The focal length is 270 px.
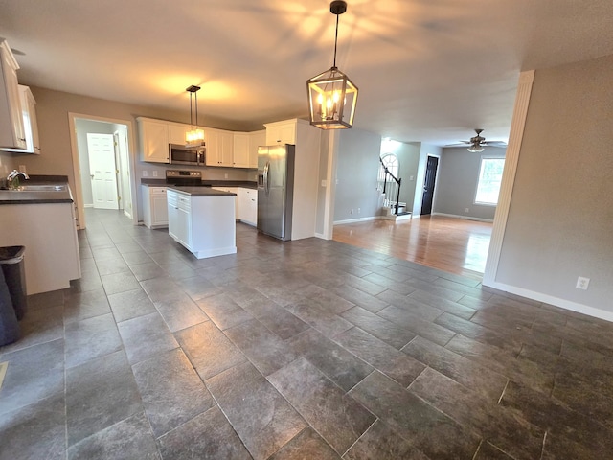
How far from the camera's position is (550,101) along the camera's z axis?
2758 mm

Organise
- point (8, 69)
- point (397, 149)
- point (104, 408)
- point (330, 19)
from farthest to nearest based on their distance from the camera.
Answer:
point (397, 149)
point (8, 69)
point (330, 19)
point (104, 408)

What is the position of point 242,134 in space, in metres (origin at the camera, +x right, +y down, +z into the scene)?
(-1.56, -2.33, 6.59)

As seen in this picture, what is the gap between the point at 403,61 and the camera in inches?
110

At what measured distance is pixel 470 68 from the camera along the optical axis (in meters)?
2.87

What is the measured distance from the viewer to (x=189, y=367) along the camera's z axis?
175 cm

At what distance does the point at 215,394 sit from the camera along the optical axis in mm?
1557

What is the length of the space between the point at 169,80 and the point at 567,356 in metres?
5.21

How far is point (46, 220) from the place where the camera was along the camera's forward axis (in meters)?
2.58

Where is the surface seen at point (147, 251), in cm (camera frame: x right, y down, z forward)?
(-237, 32, 402)

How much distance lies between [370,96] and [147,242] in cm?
423

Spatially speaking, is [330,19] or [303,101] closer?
[330,19]

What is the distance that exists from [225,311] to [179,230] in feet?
7.72

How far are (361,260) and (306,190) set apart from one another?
1844 mm

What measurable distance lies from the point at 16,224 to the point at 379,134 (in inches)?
289

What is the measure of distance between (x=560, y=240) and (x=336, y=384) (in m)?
2.86

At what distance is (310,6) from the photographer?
195cm

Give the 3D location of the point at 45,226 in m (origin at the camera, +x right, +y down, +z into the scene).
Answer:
(-2.50, -0.03, 2.58)

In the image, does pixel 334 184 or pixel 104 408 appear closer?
pixel 104 408

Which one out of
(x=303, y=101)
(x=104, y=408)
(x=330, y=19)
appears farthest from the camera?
(x=303, y=101)

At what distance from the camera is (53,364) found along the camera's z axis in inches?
67.8

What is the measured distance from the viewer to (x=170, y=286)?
2920 millimetres

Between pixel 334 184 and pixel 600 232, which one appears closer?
pixel 600 232
